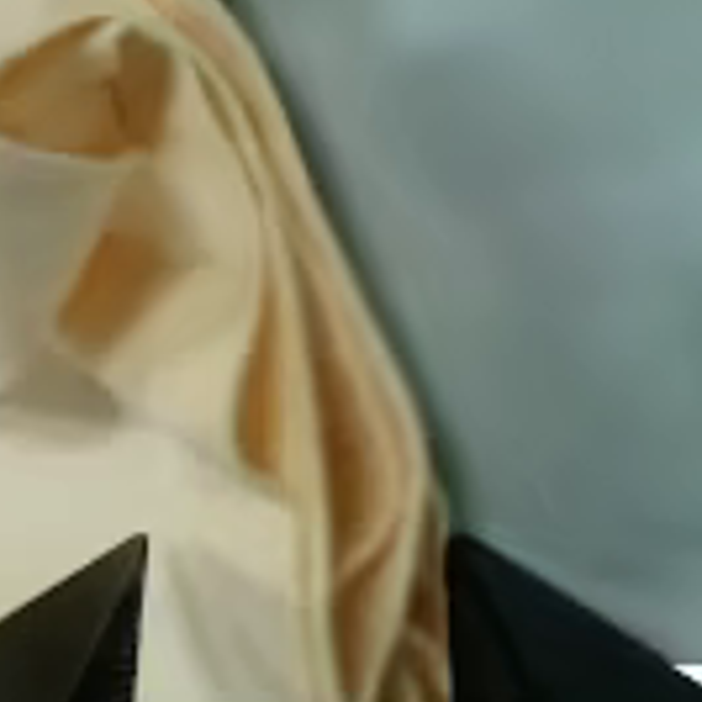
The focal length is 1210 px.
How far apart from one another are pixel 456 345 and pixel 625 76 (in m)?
0.05

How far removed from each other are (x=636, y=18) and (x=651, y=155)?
0.02 m

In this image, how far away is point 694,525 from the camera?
16.0cm

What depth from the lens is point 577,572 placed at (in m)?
0.17

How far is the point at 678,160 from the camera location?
0.14 metres

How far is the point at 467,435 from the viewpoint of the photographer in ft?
0.58

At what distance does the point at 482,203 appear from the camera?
0.516ft

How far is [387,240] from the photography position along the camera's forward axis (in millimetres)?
169

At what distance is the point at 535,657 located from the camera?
0.15 meters

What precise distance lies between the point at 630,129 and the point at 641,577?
2.50 inches

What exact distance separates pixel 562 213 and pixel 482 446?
40 millimetres

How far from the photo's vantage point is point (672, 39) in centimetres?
13.4

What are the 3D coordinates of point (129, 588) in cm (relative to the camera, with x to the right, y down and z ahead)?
(-3.2, 3.4, 17.3)

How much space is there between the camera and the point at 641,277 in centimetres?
14.8

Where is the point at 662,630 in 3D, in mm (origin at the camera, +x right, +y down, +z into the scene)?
(43, 39, 170)

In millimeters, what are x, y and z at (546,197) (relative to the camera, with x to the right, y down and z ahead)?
(24, -19, 152)

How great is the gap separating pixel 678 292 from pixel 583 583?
50 mm
